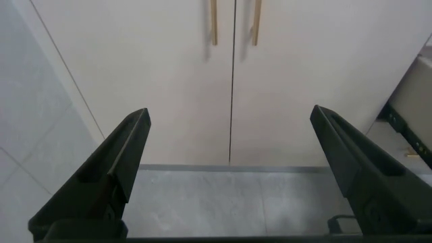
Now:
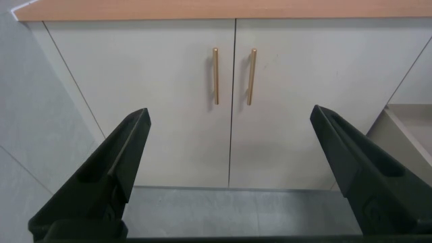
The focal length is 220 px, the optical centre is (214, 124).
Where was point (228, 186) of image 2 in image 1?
[229, 164]
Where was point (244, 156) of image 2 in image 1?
[248, 123]
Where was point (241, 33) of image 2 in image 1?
out of view
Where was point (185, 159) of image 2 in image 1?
[180, 128]
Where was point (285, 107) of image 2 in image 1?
[297, 53]
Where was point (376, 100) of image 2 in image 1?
[411, 41]
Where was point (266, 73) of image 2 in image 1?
[276, 2]
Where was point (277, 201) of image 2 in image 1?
[284, 183]
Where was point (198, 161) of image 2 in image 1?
[194, 131]
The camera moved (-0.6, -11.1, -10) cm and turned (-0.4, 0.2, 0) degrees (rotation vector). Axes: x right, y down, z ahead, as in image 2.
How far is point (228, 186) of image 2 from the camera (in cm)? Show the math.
Match in image 1: (229, 164)
Lens distortion: small
With the camera's turn undone = (229, 164) rotated by (0.4, -0.2, 0) degrees = (228, 162)
Disparity in y = 162 − 186 = -24 px
Pixels from centre = 162 − 124 = 38 px
Depth = (focal length × move down − pixels from centre × move ahead) / disparity = (220 × (-11.1) − 38 × (-10)) / (-24) = (-2442 − (-380)) / (-24) = -2062 / (-24) = 85.9 cm
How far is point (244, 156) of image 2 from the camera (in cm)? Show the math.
Match in image 1: (248, 123)
Lens distortion: small
With the camera's turn undone = (248, 123) rotated by (0.4, -0.2, 0) degrees = (247, 121)
Disparity in y = 121 − 156 = -35 px
Pixels from centre = 121 − 124 = -3 px
Depth = (focal length × move down − pixels from centre × move ahead) / disparity = (220 × (-11.1) − (-3) × (-10)) / (-35) = (-2442 − 30) / (-35) = -2472 / (-35) = 70.6 cm
